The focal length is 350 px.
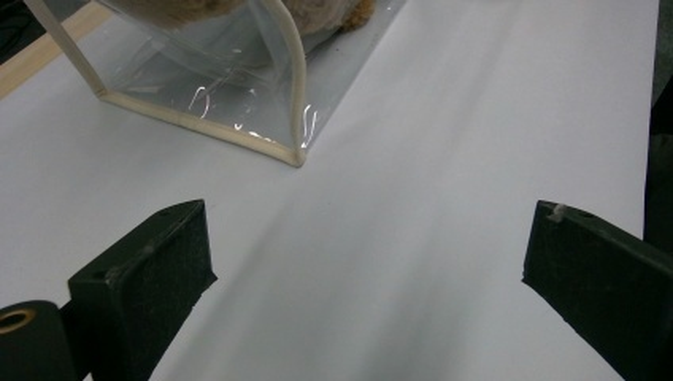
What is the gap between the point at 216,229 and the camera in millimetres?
230

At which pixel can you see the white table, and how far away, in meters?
[443,159], 0.244 meters

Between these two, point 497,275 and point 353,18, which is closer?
point 497,275

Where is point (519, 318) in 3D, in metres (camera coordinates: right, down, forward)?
(0.100, 0.069, 0.186)

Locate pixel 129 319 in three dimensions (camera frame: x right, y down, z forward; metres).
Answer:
(-0.038, 0.024, 0.063)

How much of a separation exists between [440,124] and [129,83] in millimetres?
278

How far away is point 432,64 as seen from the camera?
29.4cm

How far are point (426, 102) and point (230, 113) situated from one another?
15.9 centimetres

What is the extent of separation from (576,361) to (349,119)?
205mm

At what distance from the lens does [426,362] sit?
0.179m

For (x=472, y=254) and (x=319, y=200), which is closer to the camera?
(x=472, y=254)

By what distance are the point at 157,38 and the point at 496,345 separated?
1.242ft

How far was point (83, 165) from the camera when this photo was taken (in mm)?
269

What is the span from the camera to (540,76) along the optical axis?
10.88 inches

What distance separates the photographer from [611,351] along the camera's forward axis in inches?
2.69

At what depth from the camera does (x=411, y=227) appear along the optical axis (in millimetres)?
219

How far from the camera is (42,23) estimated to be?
9.47 inches

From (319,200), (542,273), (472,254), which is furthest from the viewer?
(319,200)
